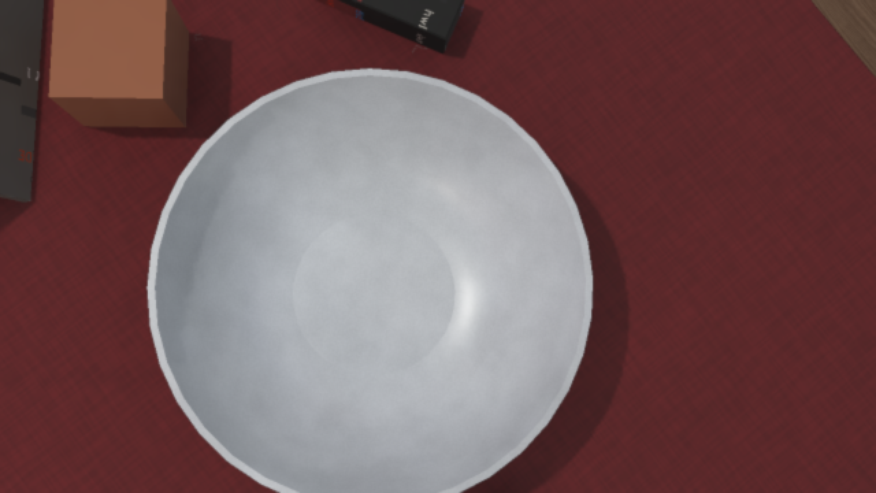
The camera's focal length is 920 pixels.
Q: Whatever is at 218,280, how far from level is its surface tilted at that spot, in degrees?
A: 46
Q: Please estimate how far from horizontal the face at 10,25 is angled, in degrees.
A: 63
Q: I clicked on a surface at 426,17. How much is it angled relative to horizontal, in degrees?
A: 0
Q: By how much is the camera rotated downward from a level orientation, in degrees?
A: 82
